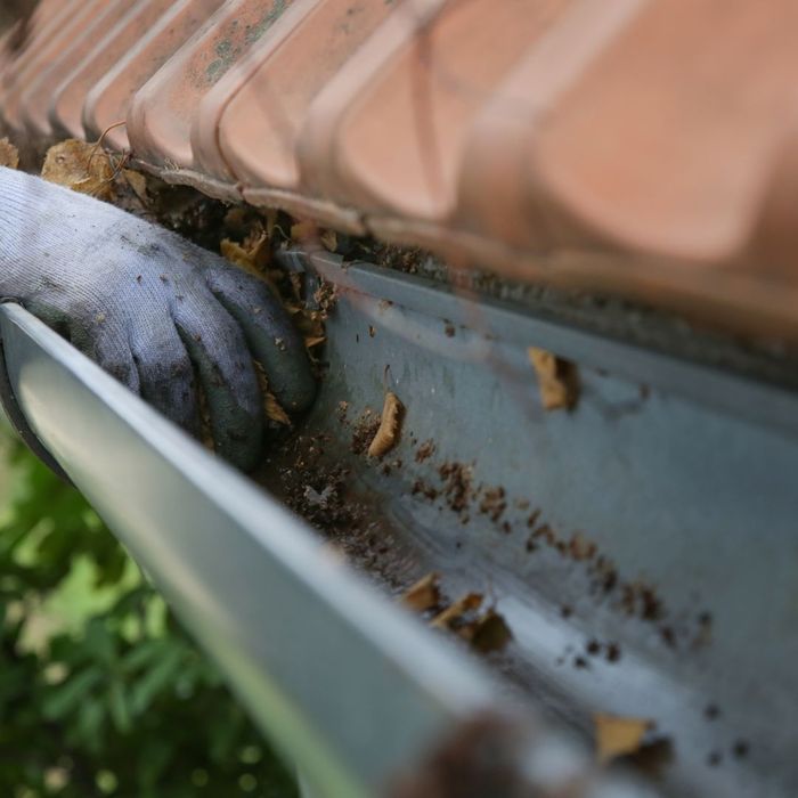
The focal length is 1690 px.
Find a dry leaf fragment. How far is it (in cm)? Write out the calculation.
Pixel: (80, 168)
Edges: (47, 153), (113, 184)
Apparent span = √((113 - 47)² + (184 - 153)²) = 73 px
True span ≈ 3.5 cm
Distance from the camera = focal length × true span / apparent span = 1690 × 3.5 / 73 = 81.0 cm
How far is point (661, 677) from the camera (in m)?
0.491
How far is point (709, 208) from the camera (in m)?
0.430
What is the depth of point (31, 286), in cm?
70.5
